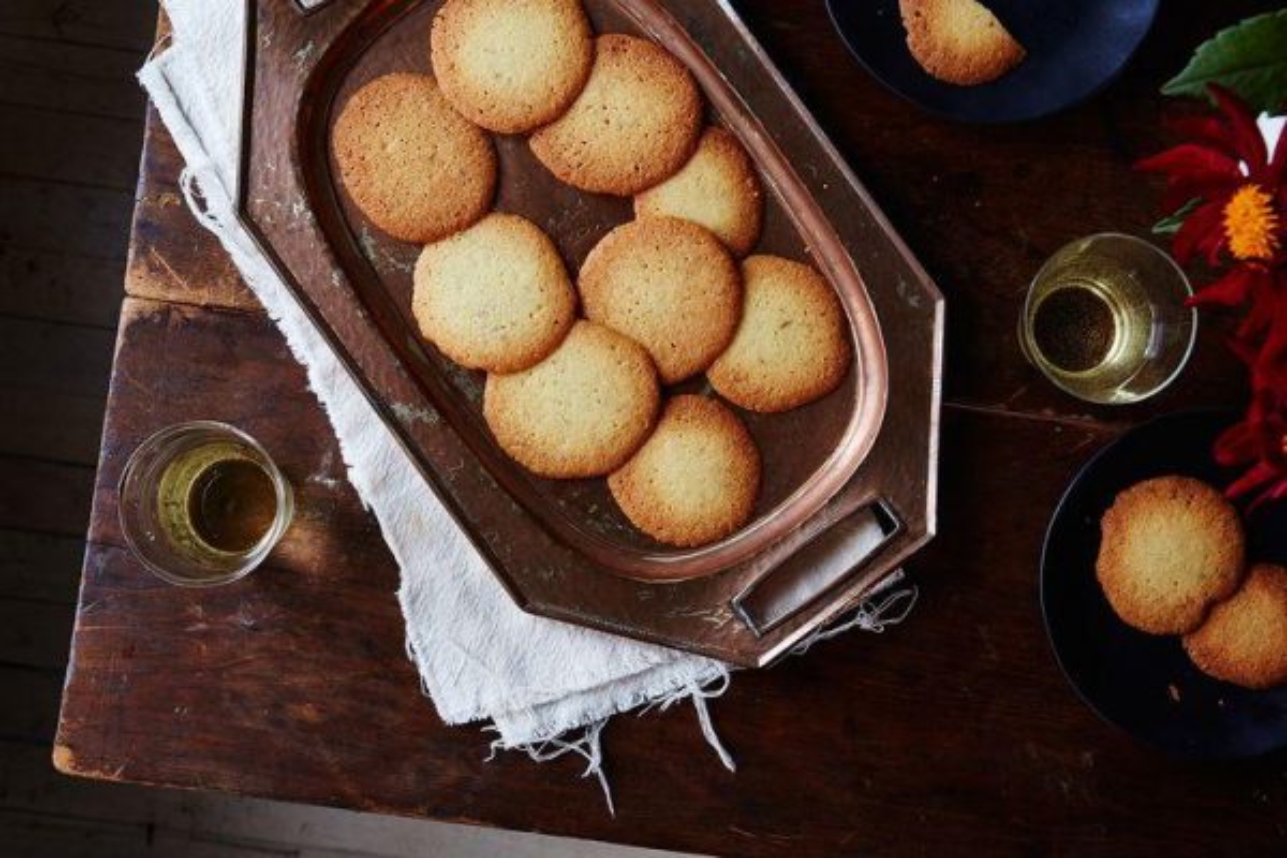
the drinking glass @ (202, 503) aperture needed (cm):
7.1
the glass of amber liquid @ (1110, 320) measured width (cm):
7.0
the tray handle @ (818, 567) overall length (cm):
7.5
true width of the golden brown cookie @ (575, 406) (cm):
6.8
required jaw opening for the glass rim @ (1182, 284) (cm):
7.1
range the drinking glass @ (202, 503) to the tray handle @ (818, 567) (cm):
25.6
